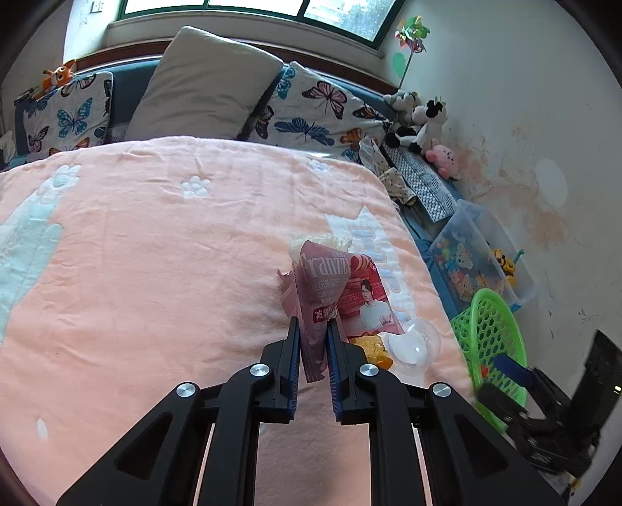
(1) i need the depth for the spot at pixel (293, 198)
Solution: About 322 mm
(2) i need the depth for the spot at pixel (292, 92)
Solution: About 806 mm
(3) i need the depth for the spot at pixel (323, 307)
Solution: About 115 mm
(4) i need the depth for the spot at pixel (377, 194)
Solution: About 405 mm
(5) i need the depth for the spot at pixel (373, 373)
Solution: About 77 mm
